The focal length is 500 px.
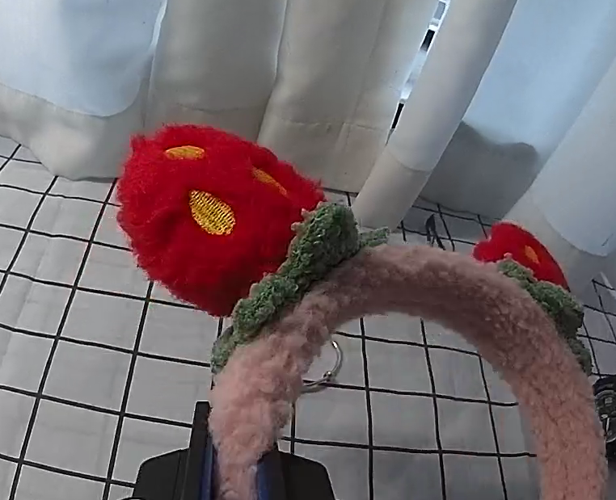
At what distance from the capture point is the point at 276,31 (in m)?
0.318

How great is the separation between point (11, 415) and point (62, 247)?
12.4 centimetres

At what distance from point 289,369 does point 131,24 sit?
0.269 m

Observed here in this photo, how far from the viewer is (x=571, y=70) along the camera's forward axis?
0.355m

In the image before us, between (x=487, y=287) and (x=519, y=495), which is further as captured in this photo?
(x=519, y=495)

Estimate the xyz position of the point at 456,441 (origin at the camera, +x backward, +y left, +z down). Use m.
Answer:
(-0.282, -0.095, 0.115)

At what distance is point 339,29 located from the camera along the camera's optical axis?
0.311 metres

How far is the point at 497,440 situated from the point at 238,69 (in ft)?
0.998

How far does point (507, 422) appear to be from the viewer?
30.3 cm

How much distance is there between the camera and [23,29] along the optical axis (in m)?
0.262

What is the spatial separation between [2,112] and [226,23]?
198 mm

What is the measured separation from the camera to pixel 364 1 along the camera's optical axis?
297 mm

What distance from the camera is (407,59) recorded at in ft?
1.068

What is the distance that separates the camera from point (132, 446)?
22.5 centimetres

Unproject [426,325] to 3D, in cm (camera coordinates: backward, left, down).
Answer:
(-34.4, -8.5, 5.2)

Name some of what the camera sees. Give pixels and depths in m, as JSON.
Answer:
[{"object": "pink fuzzy headband", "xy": [565, 416], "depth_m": 0.138}]

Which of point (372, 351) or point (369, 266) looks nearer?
point (369, 266)

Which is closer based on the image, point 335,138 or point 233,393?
point 233,393
